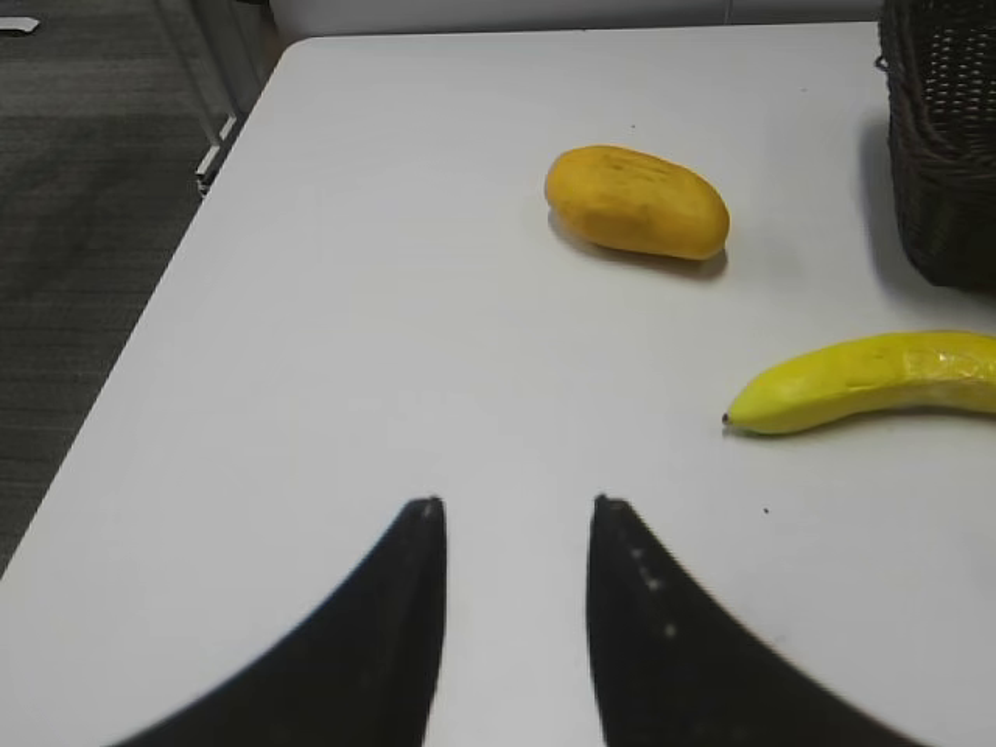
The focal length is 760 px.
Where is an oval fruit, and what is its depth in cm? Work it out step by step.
Position in the image: (637, 204)
Edge pixels: (547, 181), (729, 224)
Apparent span = √((729 - 547)² + (224 - 181)²) = 187 px
Physical span ≈ 10.3 cm
Distance from the camera = focal length × physical span / apparent span = 760 × 10.3 / 187 = 41.9 cm
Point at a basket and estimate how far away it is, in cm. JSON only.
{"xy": [942, 140], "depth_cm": 35.6}
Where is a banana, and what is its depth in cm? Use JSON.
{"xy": [872, 378], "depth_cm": 34.8}
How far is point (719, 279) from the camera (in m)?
0.433
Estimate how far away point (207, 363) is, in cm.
41.7
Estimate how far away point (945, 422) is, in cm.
37.0
